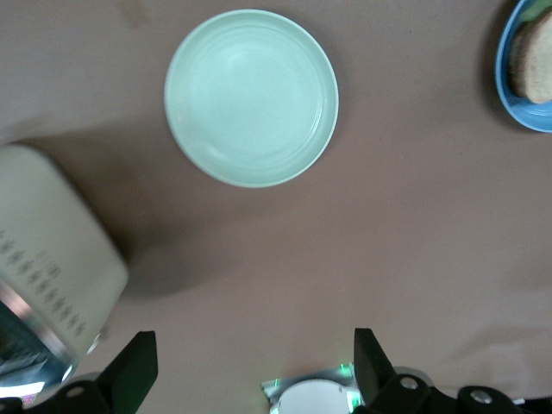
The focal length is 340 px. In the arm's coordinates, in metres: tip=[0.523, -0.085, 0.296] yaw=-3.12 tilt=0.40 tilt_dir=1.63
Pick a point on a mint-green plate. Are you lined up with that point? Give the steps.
Mint-green plate: at (252, 99)
Going straight down, the gripper lands at: (266, 149)
Offset right in the picture ~ -0.015 m
Offset up in the picture ~ 0.061 m
Picture right, in the arm's axes = (cos(yaw), sin(yaw)) = (cos(-3.12), sin(-3.12)) = (-1.000, -0.022)
Picture up, in the arm's axes = (-sin(yaw), cos(yaw)) = (0.022, -1.000)
Move = offset right * picture right + offset up * picture up = -0.015 * (-1.000, -0.022) + 0.061 * (0.022, -1.000) = (0.016, -0.061) m
New position = tip + move = (0.523, -0.085) + (0.016, -0.061) = (0.539, -0.146) m
Distance to move = sqrt(0.016**2 + (-0.061)**2) = 0.063 m
Lined up (within 0.02 m)? 0.063 >= 0.02, so no
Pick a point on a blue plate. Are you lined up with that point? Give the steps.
Blue plate: at (533, 116)
Going straight down, the gripper lands at: (266, 149)
Offset right in the picture ~ 0.332 m
Offset up in the picture ~ 0.037 m
Picture right, in the arm's axes = (cos(yaw), sin(yaw)) = (cos(-3.12), sin(-3.12)) = (-1.000, -0.022)
Picture up, in the arm's axes = (-sin(yaw), cos(yaw)) = (0.022, -1.000)
Move = offset right * picture right + offset up * picture up = 0.332 * (-1.000, -0.022) + 0.037 * (0.022, -1.000) = (-0.331, -0.044) m
New position = tip + move = (0.523, -0.085) + (-0.331, -0.044) = (0.192, -0.129) m
Distance to move = sqrt((-0.331)**2 + (-0.044)**2) = 0.334 m
Lined up (within 0.02 m)? 0.334 >= 0.02, so no
